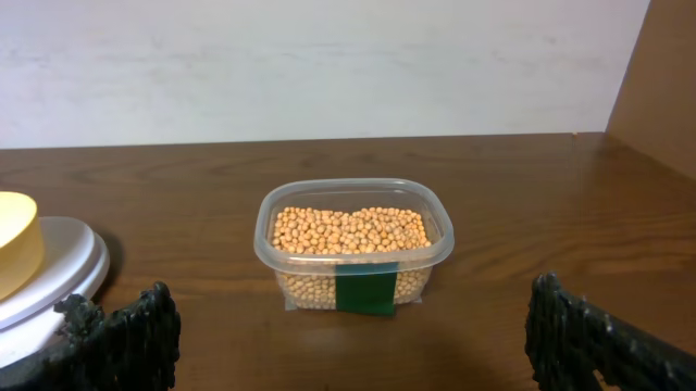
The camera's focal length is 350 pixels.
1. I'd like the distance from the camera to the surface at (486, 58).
About 22.2 inches
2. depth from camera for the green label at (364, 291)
About 10.9 inches
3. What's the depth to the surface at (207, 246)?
About 14.8 inches
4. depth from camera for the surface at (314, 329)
About 11.3 inches
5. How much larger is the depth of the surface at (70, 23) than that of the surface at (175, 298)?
About 7.1 inches
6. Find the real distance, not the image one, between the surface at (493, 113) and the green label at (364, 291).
About 18.5 inches
